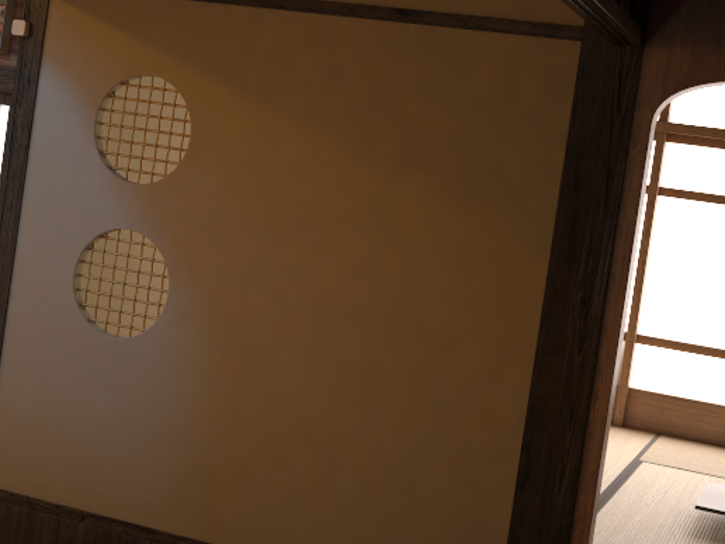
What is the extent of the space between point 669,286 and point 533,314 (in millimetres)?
8285

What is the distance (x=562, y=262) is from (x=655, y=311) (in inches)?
327

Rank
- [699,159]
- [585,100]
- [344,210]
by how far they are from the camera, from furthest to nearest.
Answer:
[699,159], [344,210], [585,100]

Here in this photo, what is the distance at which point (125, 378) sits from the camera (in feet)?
15.9

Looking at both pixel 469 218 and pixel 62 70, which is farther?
pixel 62 70

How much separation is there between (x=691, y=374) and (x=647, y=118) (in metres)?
8.46

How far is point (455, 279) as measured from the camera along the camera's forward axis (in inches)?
172

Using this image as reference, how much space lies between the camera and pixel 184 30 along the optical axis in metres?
4.73

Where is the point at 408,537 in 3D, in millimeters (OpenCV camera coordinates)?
(164, 938, 4450)

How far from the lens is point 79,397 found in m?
4.93

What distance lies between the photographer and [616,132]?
13.6 feet

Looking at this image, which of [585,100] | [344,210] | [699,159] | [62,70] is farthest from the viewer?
[699,159]

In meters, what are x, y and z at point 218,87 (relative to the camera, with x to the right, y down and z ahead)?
(-0.54, -0.69, 4.68)

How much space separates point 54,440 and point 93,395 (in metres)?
0.25

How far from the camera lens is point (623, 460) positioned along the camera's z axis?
7.26 meters

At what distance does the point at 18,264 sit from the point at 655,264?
8.38 meters

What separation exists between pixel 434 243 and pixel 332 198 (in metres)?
0.42

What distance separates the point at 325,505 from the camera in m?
4.57

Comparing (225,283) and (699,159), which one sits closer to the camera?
(225,283)

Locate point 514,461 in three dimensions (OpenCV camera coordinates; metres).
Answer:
(0.53, 0.65, 4.30)

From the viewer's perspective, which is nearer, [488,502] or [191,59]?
[488,502]

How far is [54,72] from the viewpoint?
4.94 metres

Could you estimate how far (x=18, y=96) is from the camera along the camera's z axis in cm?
499
